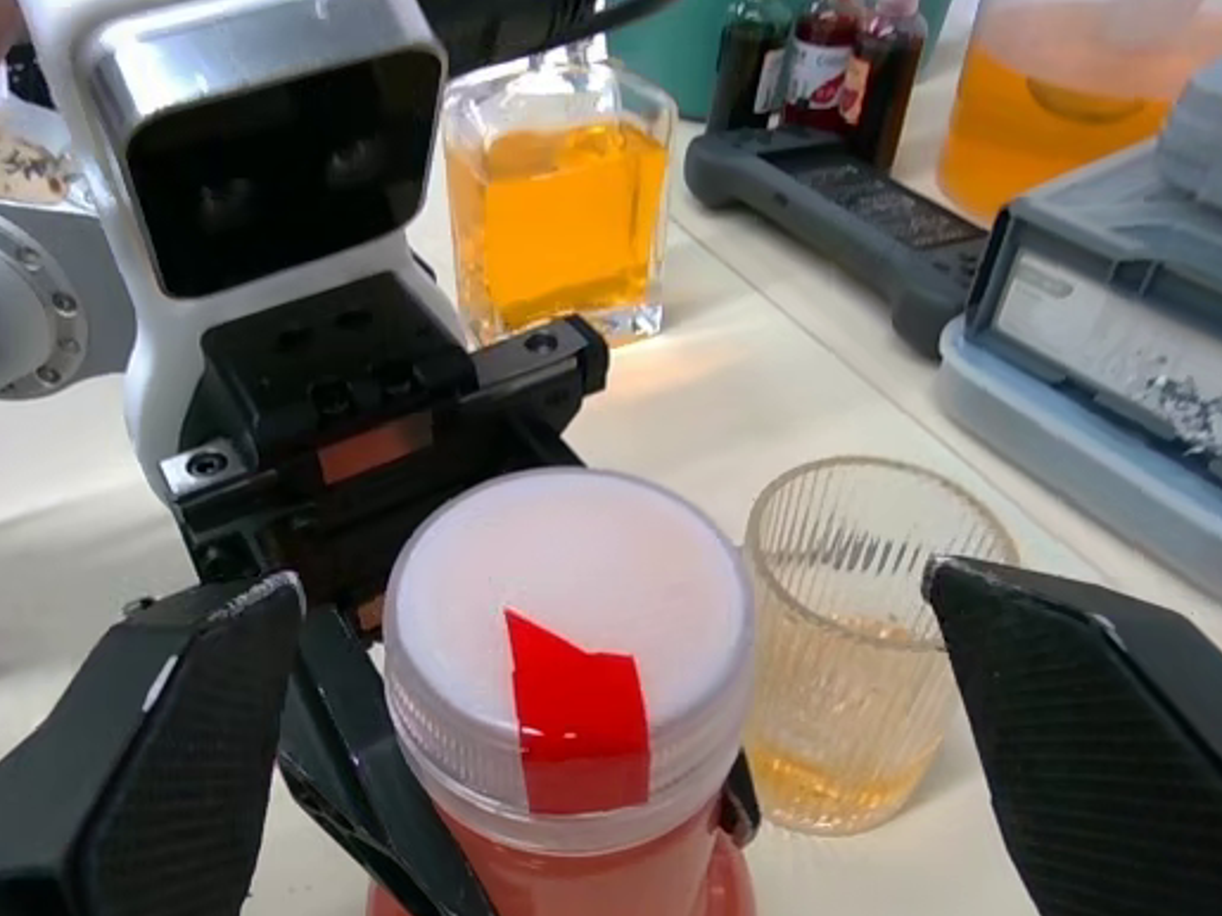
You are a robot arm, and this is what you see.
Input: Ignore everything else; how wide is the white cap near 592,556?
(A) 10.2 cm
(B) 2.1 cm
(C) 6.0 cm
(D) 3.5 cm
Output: (D) 3.5 cm
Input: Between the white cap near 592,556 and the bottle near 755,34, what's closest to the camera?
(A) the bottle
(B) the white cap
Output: (B) the white cap
